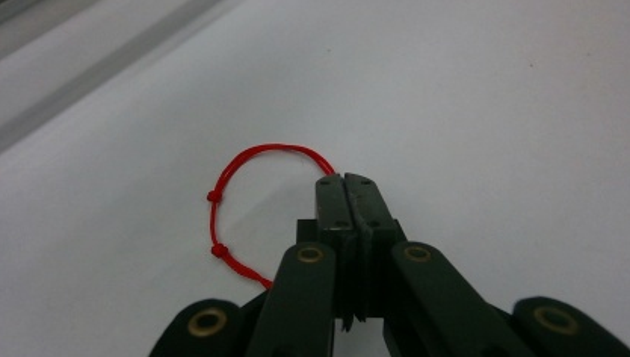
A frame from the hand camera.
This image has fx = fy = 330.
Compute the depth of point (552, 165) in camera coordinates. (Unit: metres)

0.127

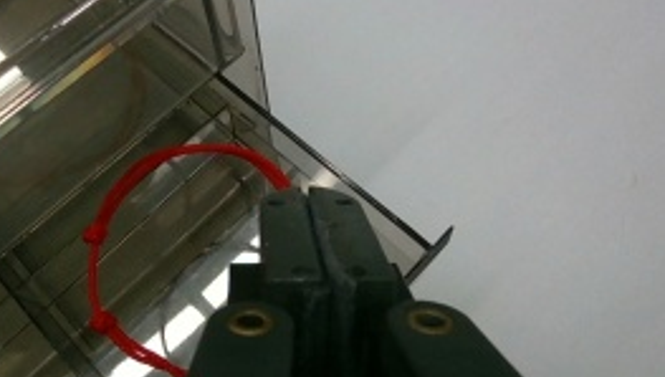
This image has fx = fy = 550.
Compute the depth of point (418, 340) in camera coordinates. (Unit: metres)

0.070

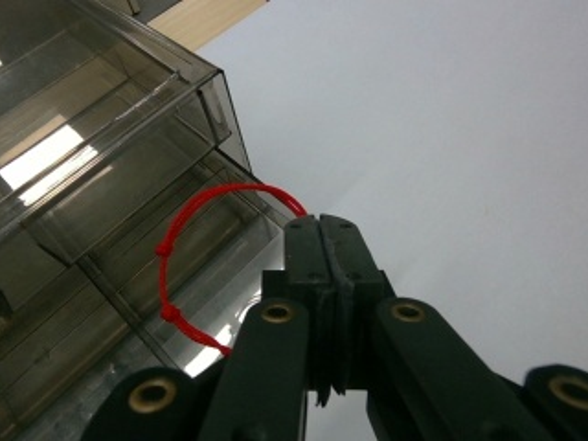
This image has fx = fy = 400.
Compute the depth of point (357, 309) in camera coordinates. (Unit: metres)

0.081

